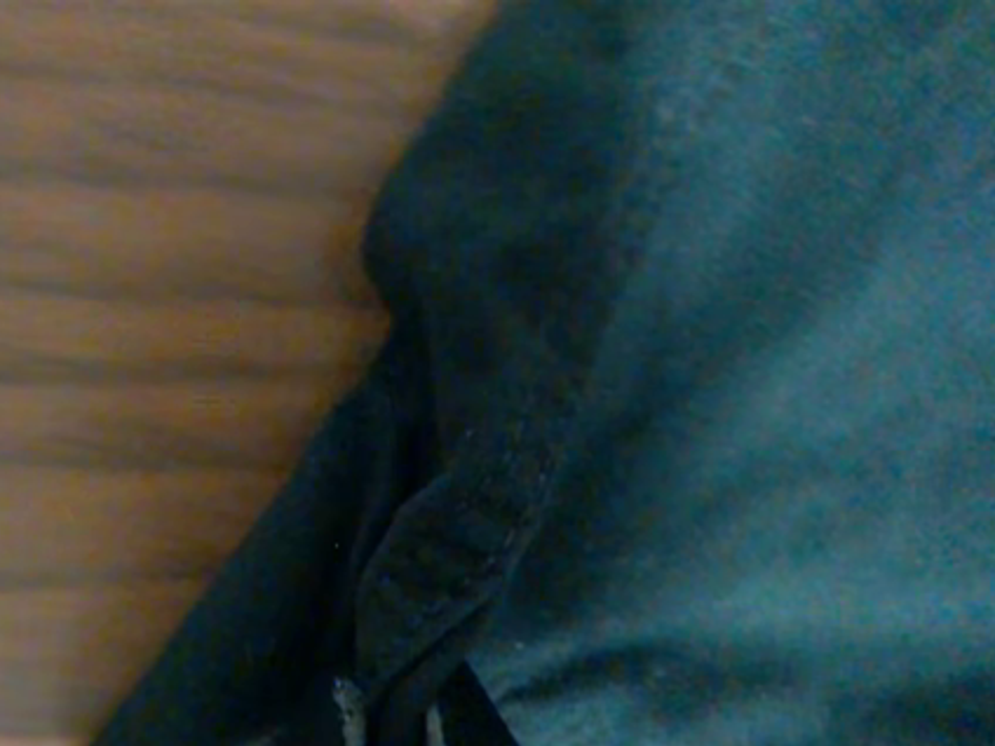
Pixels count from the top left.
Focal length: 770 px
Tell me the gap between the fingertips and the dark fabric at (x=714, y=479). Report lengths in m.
0.056 meters

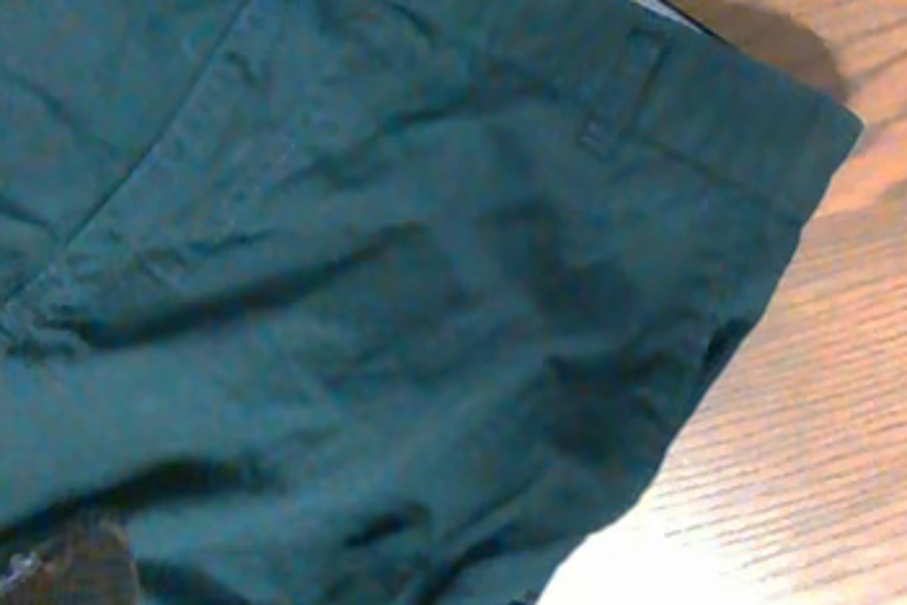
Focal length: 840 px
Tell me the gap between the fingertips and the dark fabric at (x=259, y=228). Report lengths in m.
0.244 meters

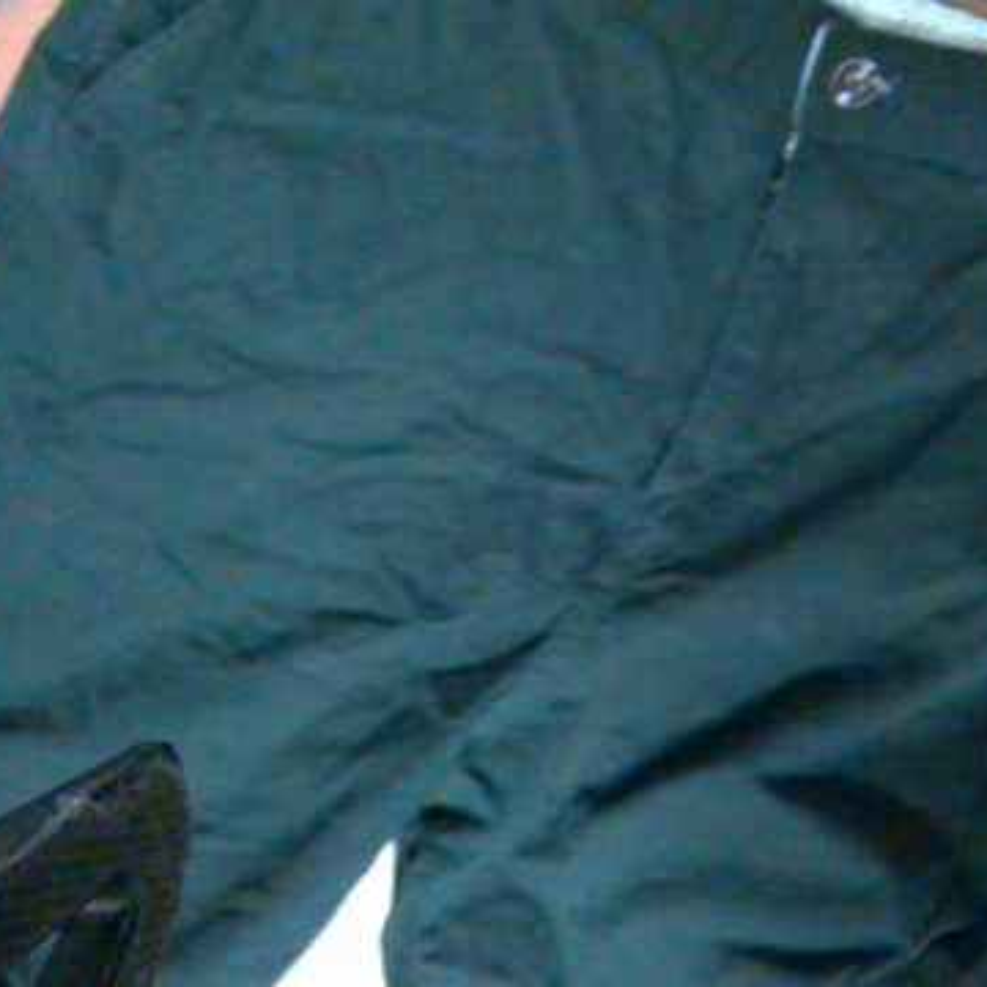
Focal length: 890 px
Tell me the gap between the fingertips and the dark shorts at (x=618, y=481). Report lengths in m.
0.235 meters

